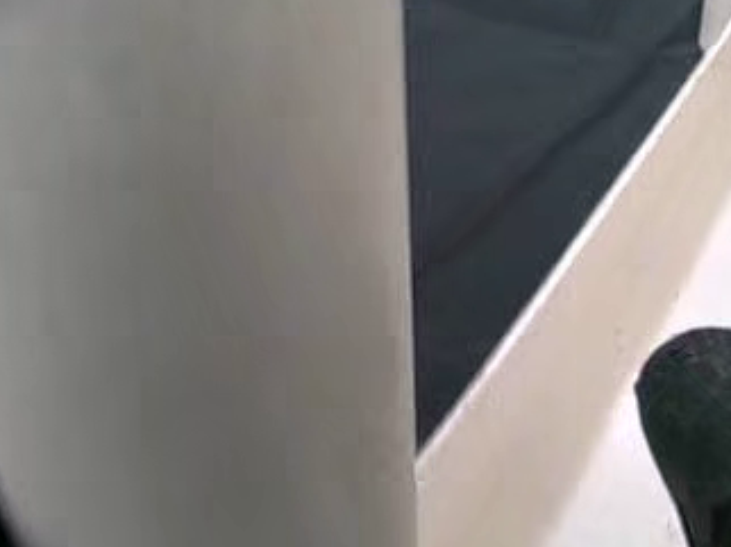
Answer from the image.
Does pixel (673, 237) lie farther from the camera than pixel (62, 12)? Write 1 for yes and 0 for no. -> 1
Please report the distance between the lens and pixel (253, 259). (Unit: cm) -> 5.7 cm
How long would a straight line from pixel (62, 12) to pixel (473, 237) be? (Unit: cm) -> 21.8 cm
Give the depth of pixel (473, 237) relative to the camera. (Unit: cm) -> 26.2 cm
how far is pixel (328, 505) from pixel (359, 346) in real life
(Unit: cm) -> 1.2 cm
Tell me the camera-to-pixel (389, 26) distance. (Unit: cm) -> 6.2 cm
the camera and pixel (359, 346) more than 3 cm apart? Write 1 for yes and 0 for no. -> 1
